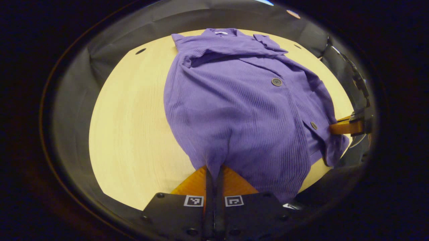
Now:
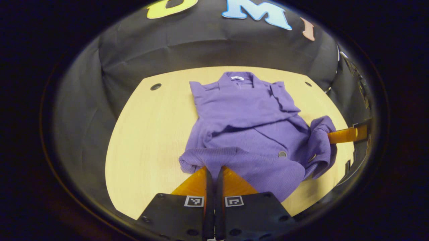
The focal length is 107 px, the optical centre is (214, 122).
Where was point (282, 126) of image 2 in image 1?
[271, 62]
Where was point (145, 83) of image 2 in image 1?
[131, 52]
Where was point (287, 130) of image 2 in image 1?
[278, 66]
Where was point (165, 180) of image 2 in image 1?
[139, 120]
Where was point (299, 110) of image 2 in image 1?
[286, 51]
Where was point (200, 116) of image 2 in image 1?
[180, 51]
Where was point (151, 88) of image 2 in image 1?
[136, 53]
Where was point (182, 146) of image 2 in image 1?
[161, 81]
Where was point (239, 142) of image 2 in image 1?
[223, 69]
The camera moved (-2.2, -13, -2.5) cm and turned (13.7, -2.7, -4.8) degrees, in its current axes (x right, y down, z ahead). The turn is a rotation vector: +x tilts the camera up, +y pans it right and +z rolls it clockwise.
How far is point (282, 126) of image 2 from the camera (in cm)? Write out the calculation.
Match in image 1: (271, 62)
Lens distortion: too large to triangulate
Estimated depth ≈ 27.1 cm
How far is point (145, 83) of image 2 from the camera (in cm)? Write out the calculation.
Match in image 1: (131, 52)
Lens distortion: too large to triangulate
Estimated depth ≈ 48.9 cm
